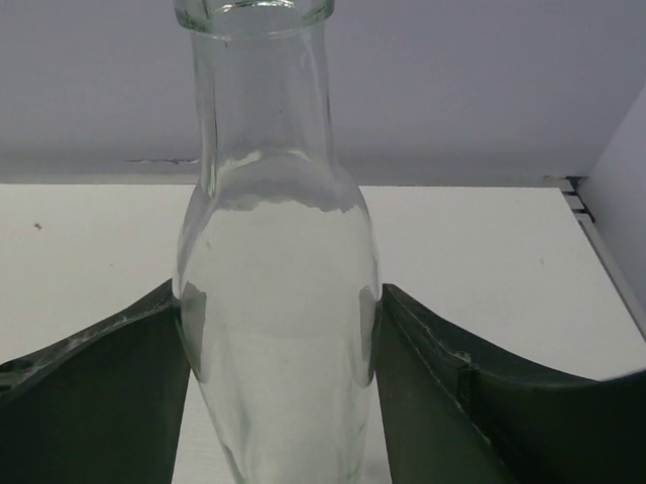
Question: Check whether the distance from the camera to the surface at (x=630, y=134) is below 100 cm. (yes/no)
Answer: yes

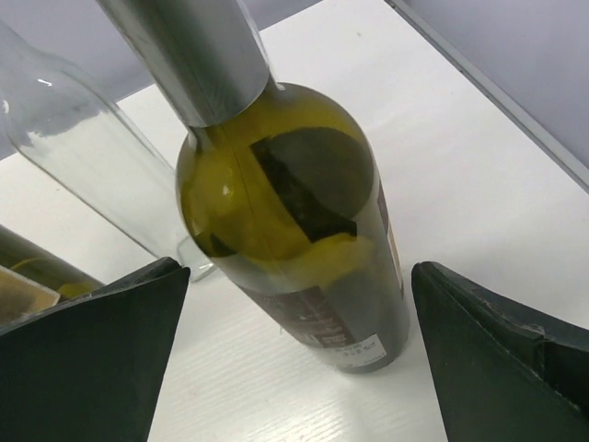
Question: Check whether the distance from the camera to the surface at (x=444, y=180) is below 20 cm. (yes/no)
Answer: no

